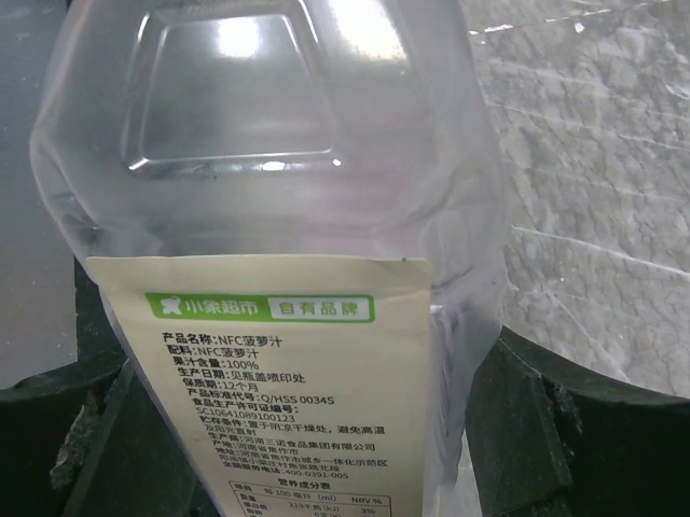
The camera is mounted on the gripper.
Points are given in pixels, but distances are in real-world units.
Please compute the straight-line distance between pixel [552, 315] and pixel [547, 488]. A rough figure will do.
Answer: I get 21 cm.
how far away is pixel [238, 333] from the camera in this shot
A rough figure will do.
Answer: It's 7 cm away.
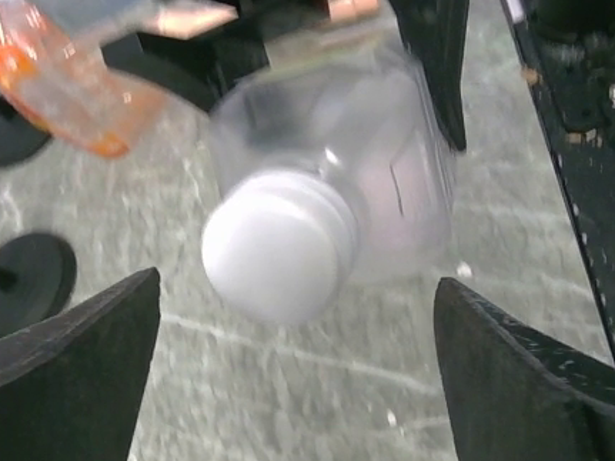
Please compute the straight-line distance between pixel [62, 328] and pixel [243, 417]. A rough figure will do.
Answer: I get 30 cm.
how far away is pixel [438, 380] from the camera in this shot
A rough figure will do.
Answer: It's 35 cm away.
